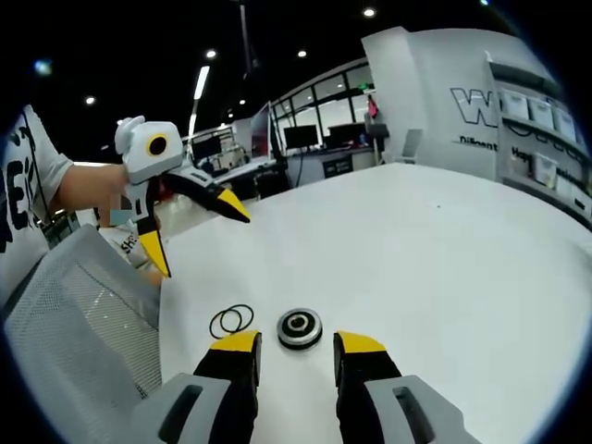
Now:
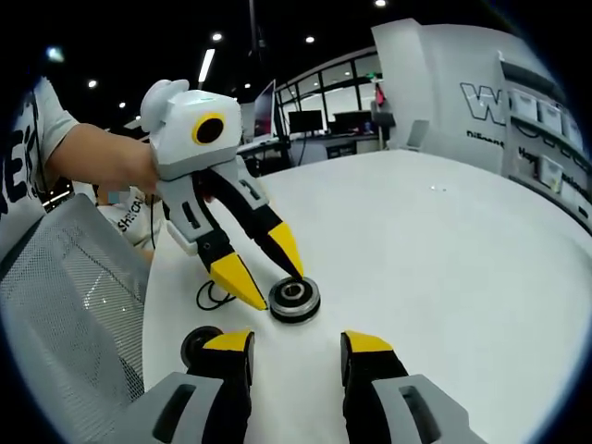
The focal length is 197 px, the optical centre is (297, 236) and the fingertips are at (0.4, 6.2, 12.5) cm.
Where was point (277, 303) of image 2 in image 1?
[284, 334]
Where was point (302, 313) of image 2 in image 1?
[306, 342]
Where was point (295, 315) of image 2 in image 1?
[300, 344]
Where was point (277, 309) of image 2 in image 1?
[285, 339]
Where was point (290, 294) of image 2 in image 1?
[296, 325]
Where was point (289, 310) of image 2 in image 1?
[295, 340]
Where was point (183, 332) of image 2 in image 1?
[198, 356]
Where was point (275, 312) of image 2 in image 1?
[282, 340]
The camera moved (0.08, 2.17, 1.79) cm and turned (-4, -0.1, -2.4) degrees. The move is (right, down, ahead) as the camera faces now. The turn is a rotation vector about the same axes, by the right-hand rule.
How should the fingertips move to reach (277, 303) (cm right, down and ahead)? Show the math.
In image 1: (284, 334)
Lens distortion: too large to triangulate
Estimated depth ≈ 14.9 cm
Right of the camera ≈ -1.7 cm
Down from the camera ≈ 5.4 cm
Offset = (right, down, depth) - fingertips = (-1.7, 5.4, 14.9) - (0.4, 6.2, 12.5) = (-2.1, -0.8, 2.4) cm
Is that point where the fingertips would close? no
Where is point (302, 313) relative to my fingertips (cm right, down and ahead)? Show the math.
In image 1: (306, 342)
Lens distortion: too large to triangulate
Estimated depth ≈ 14.1 cm
Right of the camera ≈ 0.3 cm
Down from the camera ≈ 5.8 cm
Offset = (right, down, depth) - fingertips = (0.3, 5.8, 14.1) - (0.4, 6.2, 12.5) = (-0.1, -0.4, 1.6) cm
Is that point where the fingertips would close? no
